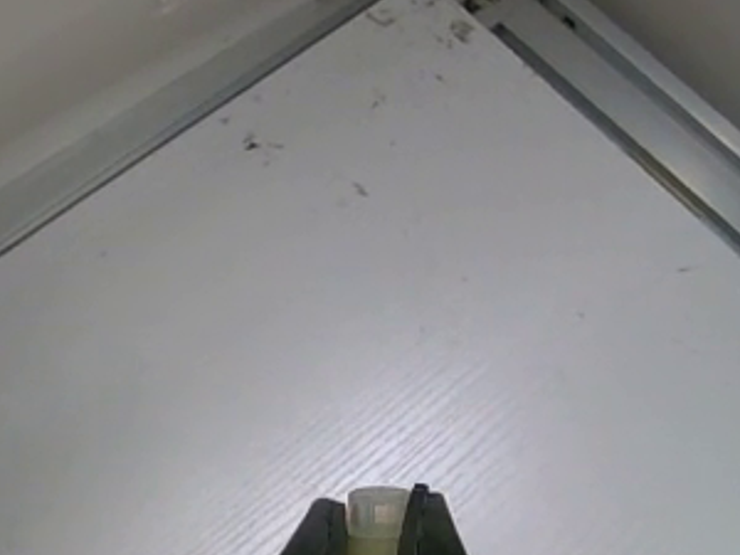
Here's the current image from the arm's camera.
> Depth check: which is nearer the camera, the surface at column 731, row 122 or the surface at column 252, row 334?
The surface at column 252, row 334
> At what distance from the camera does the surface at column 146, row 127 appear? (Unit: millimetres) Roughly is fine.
Around 387 millimeters
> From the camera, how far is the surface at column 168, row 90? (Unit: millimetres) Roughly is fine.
Around 396 millimeters
